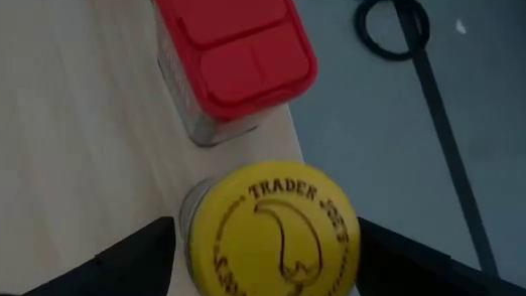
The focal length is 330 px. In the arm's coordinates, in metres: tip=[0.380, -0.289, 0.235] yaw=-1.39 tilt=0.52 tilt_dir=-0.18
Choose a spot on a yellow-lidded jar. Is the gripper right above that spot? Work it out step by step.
Yellow-lidded jar: pixel (272, 243)
Going straight down, the gripper lands at: (261, 230)
Gap right in the image: about -0.004 m
Gap up in the image: about -0.002 m
Image right, in the arm's axes = (cos(yaw), sin(yaw)) = (cos(-1.39), sin(-1.39)) = (0.180, -0.984)
Image up, in the arm's axes = (-sin(yaw), cos(yaw)) = (0.984, 0.180)
Move = gap right * image right + gap up * image up = -0.004 * (0.180, -0.984) + (-0.002) * (0.984, 0.180) = (-0.003, 0.004) m
Goal = tip + move = (0.380, -0.289) + (-0.003, 0.004) = (0.377, -0.285) m
Length of the move = sqrt((-0.003)^2 + 0.004^2) = 0.005 m
Lined up (within 0.02 m)? 0.005 < 0.02, so yes
